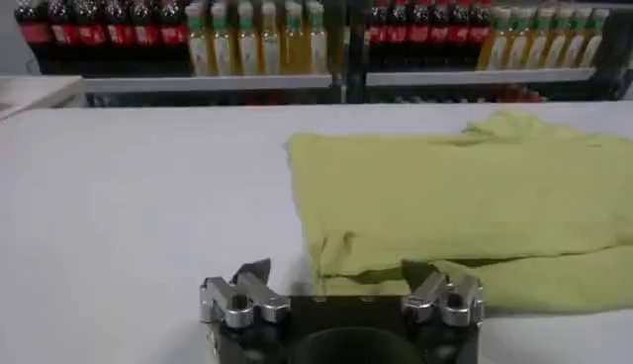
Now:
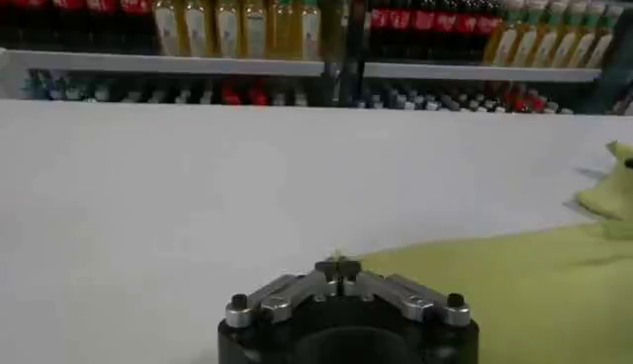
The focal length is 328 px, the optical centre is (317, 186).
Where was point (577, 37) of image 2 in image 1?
[566, 39]
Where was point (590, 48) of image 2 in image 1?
[582, 49]
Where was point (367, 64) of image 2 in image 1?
[369, 75]
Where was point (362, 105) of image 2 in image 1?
hidden
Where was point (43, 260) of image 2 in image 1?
[135, 192]
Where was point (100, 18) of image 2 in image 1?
[147, 49]
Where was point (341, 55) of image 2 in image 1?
[345, 69]
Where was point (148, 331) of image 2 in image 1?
[201, 223]
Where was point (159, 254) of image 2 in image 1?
[204, 190]
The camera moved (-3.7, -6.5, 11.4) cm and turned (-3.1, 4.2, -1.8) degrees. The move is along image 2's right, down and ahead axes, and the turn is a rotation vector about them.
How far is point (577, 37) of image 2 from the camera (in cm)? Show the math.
In image 1: (566, 39)
Lens distortion: small
Without the rotation = (566, 39) rotated by (3.1, -4.2, 1.8) degrees = (540, 33)
Shift in x = 540 - 577 = -37 px
Pixels from centre = 540 - 317 = 223 px
Depth = (focal length * move right - pixels from centre * move ahead) / shift = (328 * (-3.7) - 223 * 11.4) / (-37) = (-1213.6 - 2542.2) / (-37) = -3755.8 / (-37) = 101.5 cm
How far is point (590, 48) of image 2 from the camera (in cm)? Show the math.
In image 1: (582, 49)
Lens distortion: small
Without the rotation = (582, 49) rotated by (3.1, -4.2, 1.8) degrees = (554, 44)
Shift in x = 554 - 590 = -36 px
Pixels from centre = 554 - 317 = 237 px
Depth = (focal length * move right - pixels from centre * move ahead) / shift = (328 * (-3.7) - 237 * 11.4) / (-36) = (-1213.6 - 2701.8) / (-36) = -3915.4 / (-36) = 108.8 cm
